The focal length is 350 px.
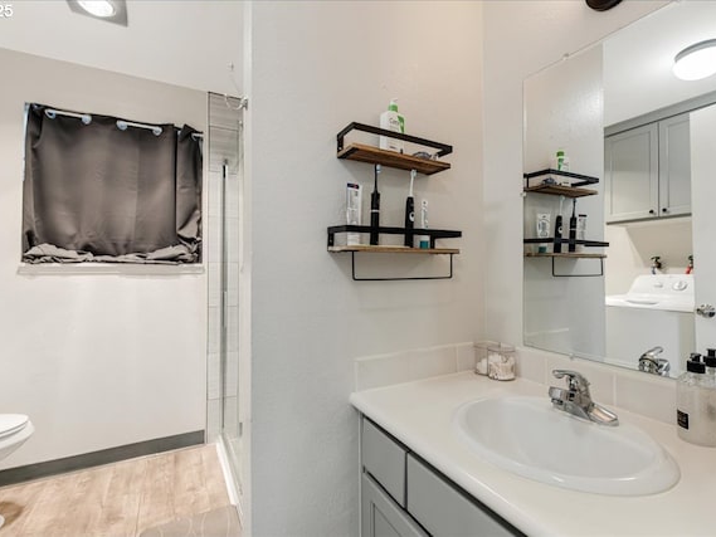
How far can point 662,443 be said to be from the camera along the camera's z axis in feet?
2.49

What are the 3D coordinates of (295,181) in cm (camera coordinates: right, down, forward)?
(-18, -25, 100)

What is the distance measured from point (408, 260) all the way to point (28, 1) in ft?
6.33

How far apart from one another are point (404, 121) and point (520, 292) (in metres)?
0.70

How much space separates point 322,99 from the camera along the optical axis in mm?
1051

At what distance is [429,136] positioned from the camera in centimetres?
123

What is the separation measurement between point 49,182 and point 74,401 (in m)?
1.22

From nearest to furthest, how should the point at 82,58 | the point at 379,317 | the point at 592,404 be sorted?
the point at 592,404 → the point at 379,317 → the point at 82,58

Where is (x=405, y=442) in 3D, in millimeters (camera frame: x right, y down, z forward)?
(109, 397, 805)

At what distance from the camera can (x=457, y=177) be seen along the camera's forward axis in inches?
50.4

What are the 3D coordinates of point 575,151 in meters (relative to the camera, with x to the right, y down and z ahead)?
(0.67, -0.36, 1.09)

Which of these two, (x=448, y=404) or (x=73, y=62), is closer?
(x=448, y=404)

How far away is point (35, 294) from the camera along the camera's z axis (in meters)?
1.90

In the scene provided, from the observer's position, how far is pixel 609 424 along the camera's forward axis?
83 cm

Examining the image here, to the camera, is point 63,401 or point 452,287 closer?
point 452,287

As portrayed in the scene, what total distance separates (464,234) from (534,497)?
34.9 inches

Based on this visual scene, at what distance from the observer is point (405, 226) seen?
1.14 metres

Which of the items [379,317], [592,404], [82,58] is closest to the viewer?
[592,404]

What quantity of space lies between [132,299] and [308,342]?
1618 mm

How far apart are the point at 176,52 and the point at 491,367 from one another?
83.2 inches

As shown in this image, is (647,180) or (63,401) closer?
(647,180)

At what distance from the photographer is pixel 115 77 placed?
2.09 meters

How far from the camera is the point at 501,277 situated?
1.28m
